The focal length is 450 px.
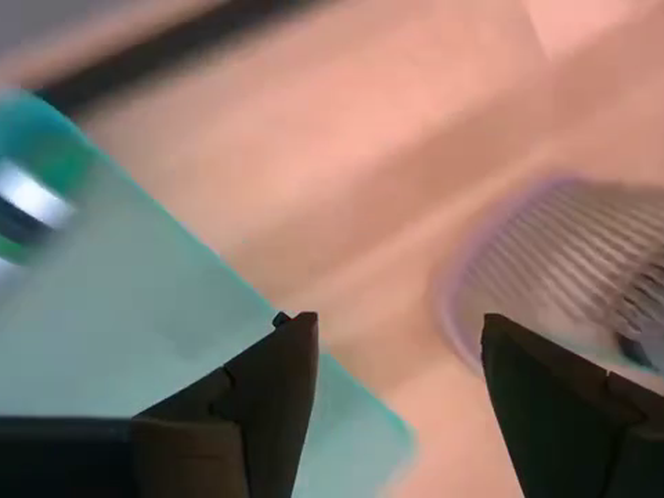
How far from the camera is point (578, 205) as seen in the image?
26.2 centimetres

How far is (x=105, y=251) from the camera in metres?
0.251

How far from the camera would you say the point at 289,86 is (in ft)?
0.864

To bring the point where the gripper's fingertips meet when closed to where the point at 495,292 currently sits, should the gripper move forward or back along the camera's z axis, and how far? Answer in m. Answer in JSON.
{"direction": "forward", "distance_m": 0.146}

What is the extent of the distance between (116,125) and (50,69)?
38mm

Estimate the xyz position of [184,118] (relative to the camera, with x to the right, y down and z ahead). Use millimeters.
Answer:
(-81, -72, 252)

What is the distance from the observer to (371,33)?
10.66 inches

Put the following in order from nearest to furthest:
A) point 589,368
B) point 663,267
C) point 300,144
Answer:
point 589,368, point 663,267, point 300,144

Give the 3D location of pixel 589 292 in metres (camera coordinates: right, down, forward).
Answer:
(0.124, 0.021, 0.207)

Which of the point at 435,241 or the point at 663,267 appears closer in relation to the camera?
the point at 663,267

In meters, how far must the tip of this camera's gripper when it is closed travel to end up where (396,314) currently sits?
0.192

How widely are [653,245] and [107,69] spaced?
0.283 m

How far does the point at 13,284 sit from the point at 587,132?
0.376 meters

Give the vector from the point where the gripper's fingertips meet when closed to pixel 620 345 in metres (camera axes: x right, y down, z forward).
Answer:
(0.109, 0.021, 0.077)

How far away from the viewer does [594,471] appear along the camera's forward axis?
0.061m

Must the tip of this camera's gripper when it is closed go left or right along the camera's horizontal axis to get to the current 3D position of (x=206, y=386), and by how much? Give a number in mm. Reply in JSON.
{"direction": "left", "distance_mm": 35}

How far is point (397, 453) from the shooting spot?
310 mm

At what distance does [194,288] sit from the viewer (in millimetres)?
265

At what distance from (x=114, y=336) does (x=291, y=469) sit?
21.0cm

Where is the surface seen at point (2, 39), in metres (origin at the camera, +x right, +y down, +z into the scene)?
(-0.162, -0.103, 0.229)

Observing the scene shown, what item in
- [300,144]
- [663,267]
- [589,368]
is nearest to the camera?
[589,368]

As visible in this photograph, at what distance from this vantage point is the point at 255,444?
0.063 m

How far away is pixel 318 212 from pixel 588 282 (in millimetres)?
153

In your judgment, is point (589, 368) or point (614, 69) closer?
point (589, 368)

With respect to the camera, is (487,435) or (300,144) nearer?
(300,144)

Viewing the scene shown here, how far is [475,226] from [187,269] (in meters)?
0.188

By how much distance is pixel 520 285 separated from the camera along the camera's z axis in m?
0.241
